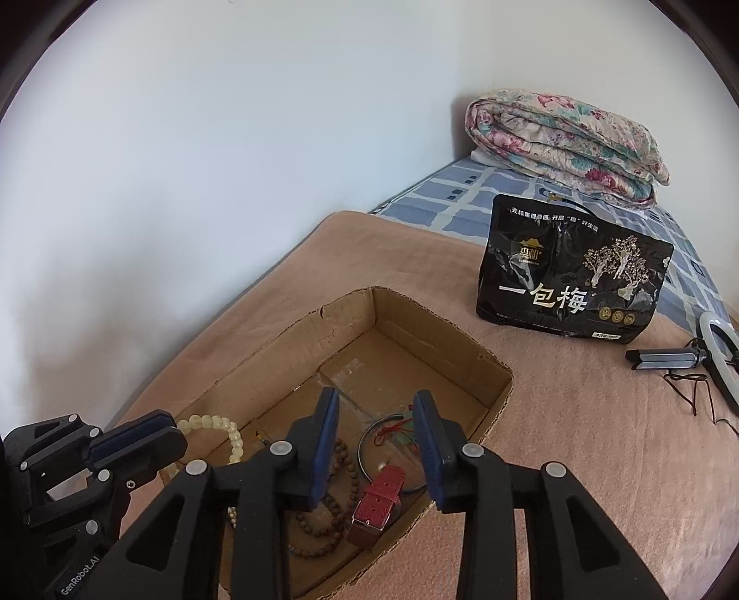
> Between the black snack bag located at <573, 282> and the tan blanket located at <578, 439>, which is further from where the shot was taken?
black snack bag
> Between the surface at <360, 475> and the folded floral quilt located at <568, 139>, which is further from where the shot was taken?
folded floral quilt located at <568, 139>
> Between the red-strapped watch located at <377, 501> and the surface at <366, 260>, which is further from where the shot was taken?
surface at <366, 260>
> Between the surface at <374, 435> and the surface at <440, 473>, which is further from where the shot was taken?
surface at <374, 435>
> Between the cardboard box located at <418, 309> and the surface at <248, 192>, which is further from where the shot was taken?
surface at <248, 192>
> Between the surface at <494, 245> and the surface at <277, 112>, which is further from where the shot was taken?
surface at <277, 112>
